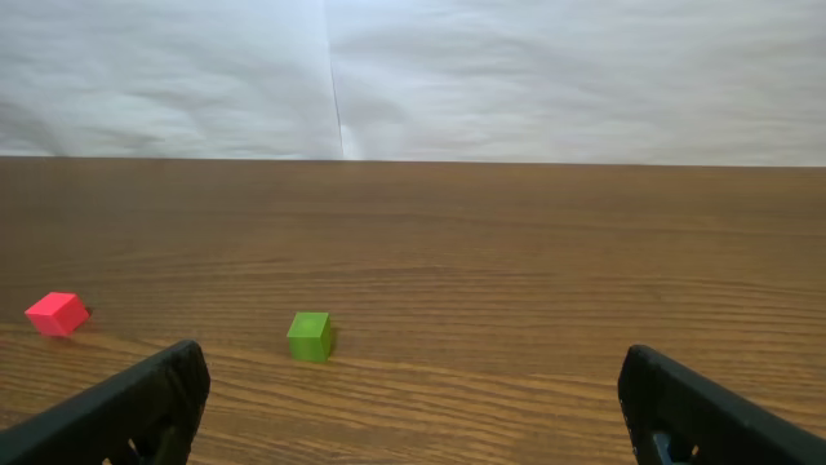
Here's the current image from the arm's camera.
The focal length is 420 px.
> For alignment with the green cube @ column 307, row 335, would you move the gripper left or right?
Left.
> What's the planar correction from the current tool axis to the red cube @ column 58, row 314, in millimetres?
Left 306 mm and down 155 mm.
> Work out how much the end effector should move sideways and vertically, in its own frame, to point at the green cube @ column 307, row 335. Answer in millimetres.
Left 82 mm and down 144 mm.
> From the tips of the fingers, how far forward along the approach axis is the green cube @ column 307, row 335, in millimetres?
173 mm.
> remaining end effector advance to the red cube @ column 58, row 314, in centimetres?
20.6 cm.
